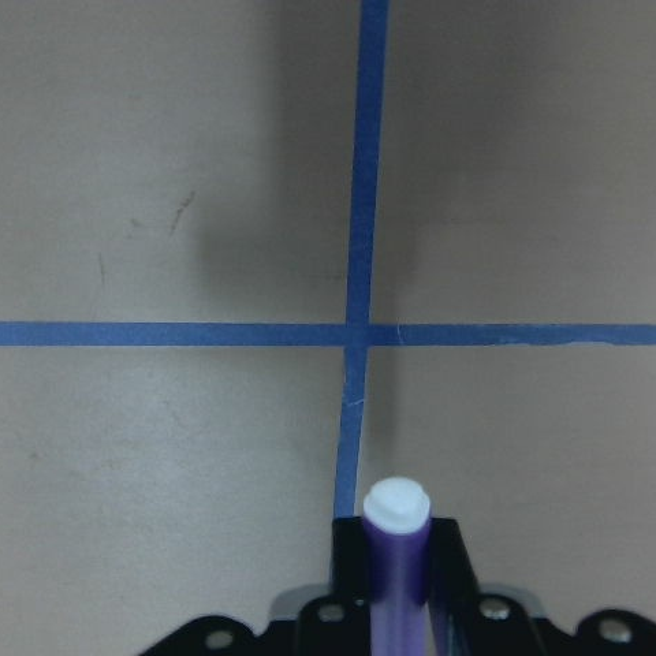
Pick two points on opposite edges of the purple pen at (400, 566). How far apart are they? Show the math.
True span ≈ 1.2 cm
Edges: (371, 566), (425, 566)
Apparent span = 425 - 371 = 54 px
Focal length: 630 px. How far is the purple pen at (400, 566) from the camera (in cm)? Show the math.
Distance = focal length * true span / apparent span = 630 * 1.2 / 54 = 14.0 cm
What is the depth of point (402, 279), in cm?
26.6
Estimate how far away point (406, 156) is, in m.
0.249
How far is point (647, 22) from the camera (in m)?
0.246
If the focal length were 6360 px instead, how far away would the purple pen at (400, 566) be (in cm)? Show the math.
Distance = focal length * true span / apparent span = 6360 * 1.2 / 54 = 141.3 cm
